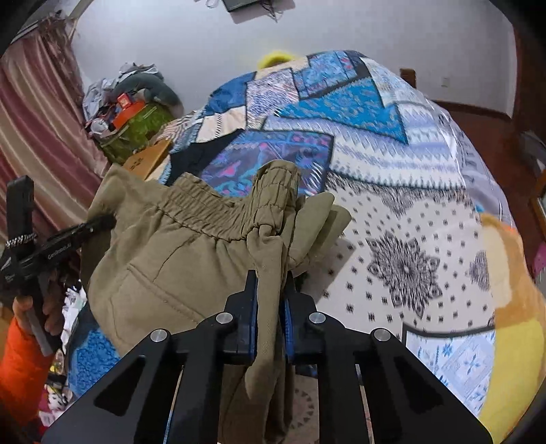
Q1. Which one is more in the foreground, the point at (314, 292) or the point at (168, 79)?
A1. The point at (314, 292)

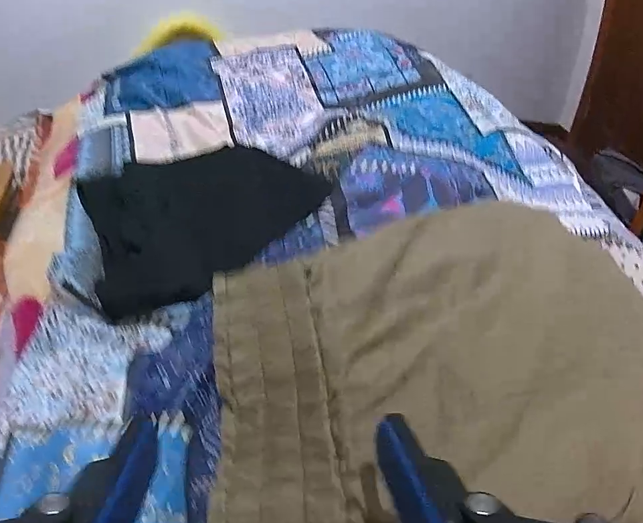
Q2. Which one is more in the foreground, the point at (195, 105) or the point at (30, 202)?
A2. The point at (30, 202)

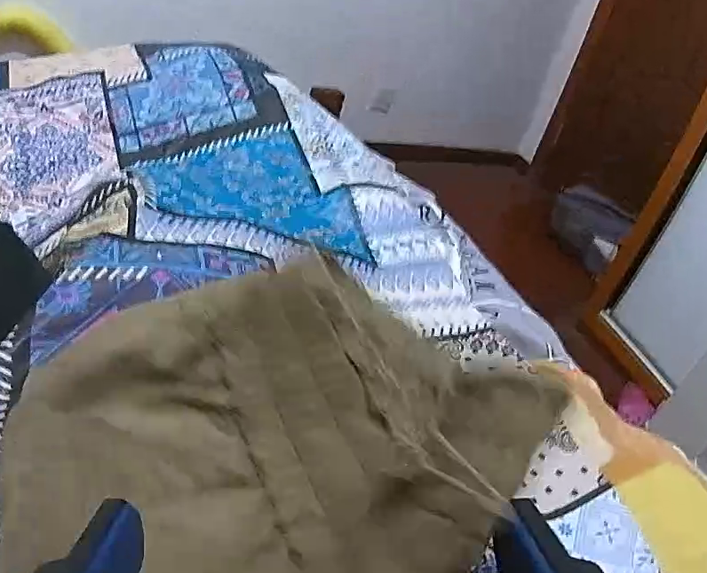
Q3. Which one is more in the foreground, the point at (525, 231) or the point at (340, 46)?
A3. The point at (340, 46)

